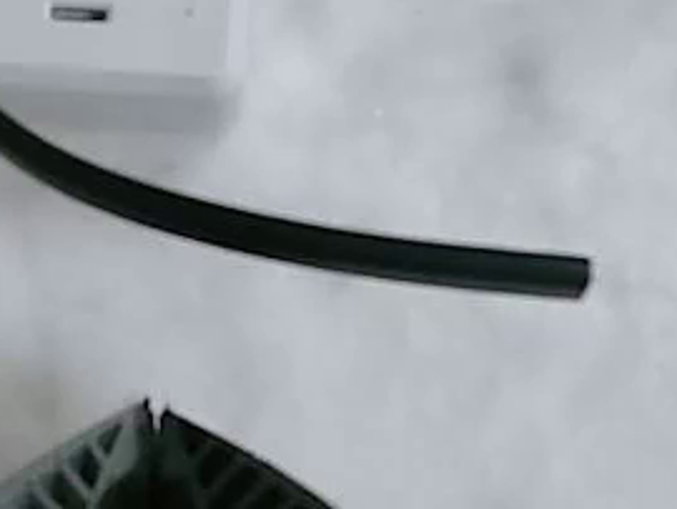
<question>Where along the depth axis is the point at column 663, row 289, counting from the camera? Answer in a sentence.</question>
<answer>The estimated depth of the point at column 663, row 289 from the camera is 17.7 cm.</answer>
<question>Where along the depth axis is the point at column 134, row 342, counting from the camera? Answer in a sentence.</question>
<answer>The estimated depth of the point at column 134, row 342 from the camera is 17.2 cm.</answer>
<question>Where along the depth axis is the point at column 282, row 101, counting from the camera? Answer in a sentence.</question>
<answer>The estimated depth of the point at column 282, row 101 from the camera is 18.1 cm.</answer>
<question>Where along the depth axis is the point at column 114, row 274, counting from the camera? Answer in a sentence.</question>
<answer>The estimated depth of the point at column 114, row 274 from the camera is 17.4 cm.</answer>
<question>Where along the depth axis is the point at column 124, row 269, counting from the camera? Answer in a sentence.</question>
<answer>The estimated depth of the point at column 124, row 269 from the camera is 17.4 cm.</answer>
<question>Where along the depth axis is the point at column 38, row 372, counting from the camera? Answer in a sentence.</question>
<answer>The estimated depth of the point at column 38, row 372 from the camera is 17.0 cm.</answer>
